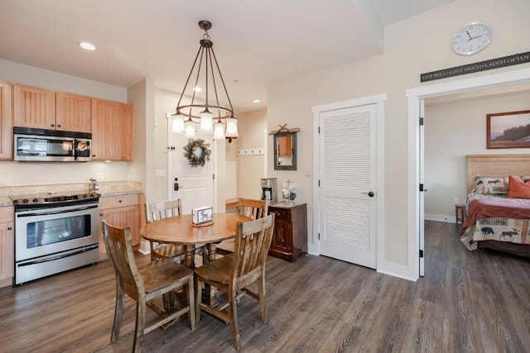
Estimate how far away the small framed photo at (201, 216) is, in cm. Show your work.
Endpoints: (192, 215), (212, 215)
True size ≈ 19.3 cm
Apparent size = 212 − 192 = 20 px
Focal length ≈ 250 px
Distance = focal length × true size ÷ apparent size = 250 × 19.3 ÷ 20 = 241.2 cm
